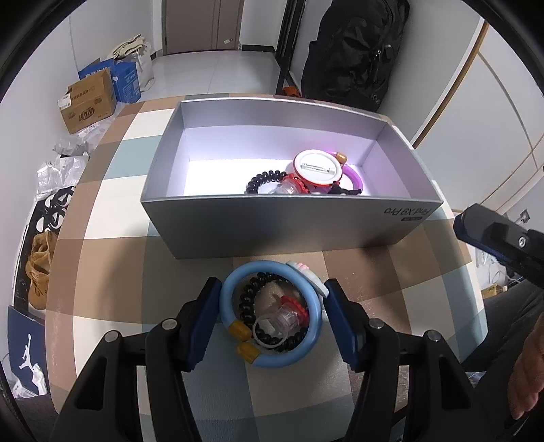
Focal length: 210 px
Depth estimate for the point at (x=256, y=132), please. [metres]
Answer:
roughly 0.159 metres
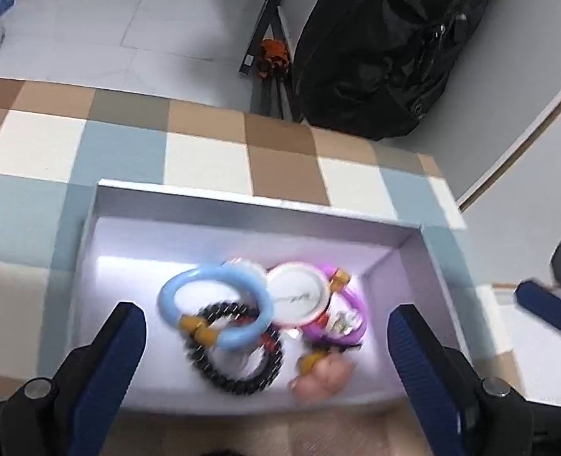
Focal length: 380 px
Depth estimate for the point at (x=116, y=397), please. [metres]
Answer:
roughly 0.083 metres
